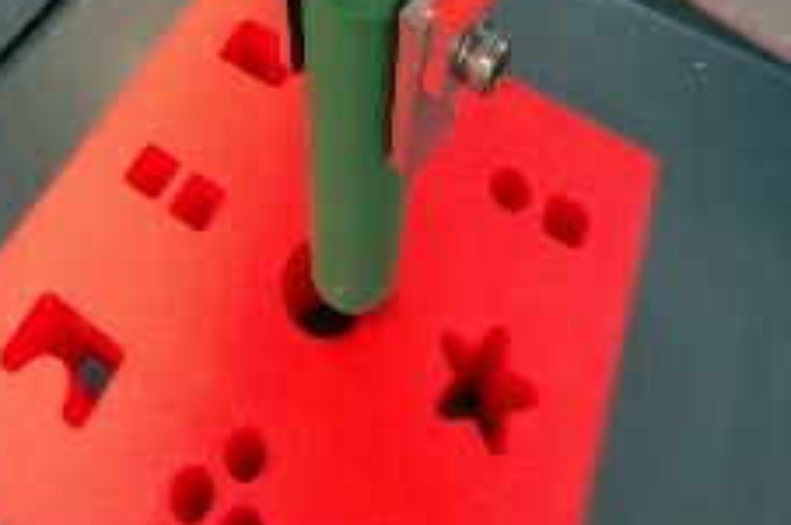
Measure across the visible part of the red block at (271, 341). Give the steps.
Physical size ≈ 22.8 cm
Opposite edges: (26, 219), (587, 500)
Apparent size = √((587 − 26)² + (500 − 219)²) = 627 px
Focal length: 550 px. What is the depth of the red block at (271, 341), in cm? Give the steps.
Distance from the camera = focal length × physical size / apparent size = 550 × 22.8 / 627 = 20.0 cm
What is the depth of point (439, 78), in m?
0.11
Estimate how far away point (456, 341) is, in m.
0.21
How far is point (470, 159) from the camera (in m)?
0.24
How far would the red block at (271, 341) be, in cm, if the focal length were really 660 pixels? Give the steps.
Distance from the camera = focal length × physical size / apparent size = 660 × 22.8 / 627 = 24.0 cm
